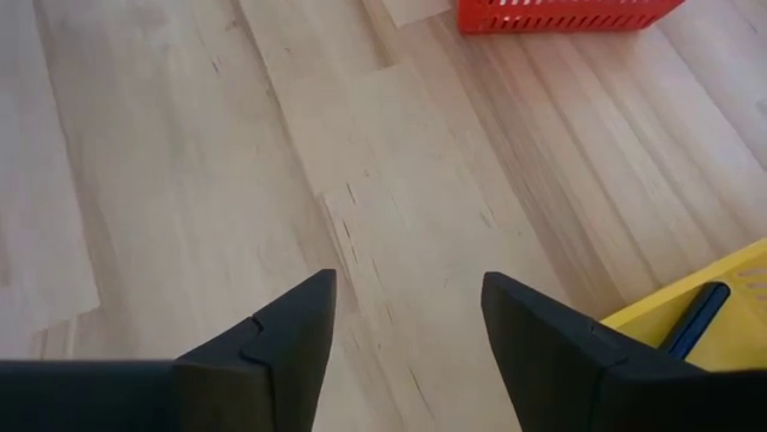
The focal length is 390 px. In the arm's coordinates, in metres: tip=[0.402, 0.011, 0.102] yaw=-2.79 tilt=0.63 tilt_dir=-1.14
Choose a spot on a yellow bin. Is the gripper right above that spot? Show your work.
Yellow bin: pixel (731, 348)
Going straight down, the gripper lands at: (409, 304)
Gap right in the image ≈ 0.170 m
Gap up in the image ≈ -0.023 m
Image right, in the arm's axes = (cos(yaw), sin(yaw)) = (cos(-2.79), sin(-2.79)) = (-0.939, -0.344)
Image up, in the arm's axes = (-sin(yaw), cos(yaw)) = (0.344, -0.939)
Move = gap right × image right + gap up × image up = 0.170 × (-0.939, -0.344) + (-0.023) × (0.344, -0.939) = (-0.168, -0.037) m
Goal = tip + move = (0.402, 0.011) + (-0.168, -0.037) = (0.234, -0.026) m
Length of the move = √((-0.168)² + (-0.037)²) = 0.172 m
Lined up (within 0.02 m)? 0.172 ≥ 0.02, so no
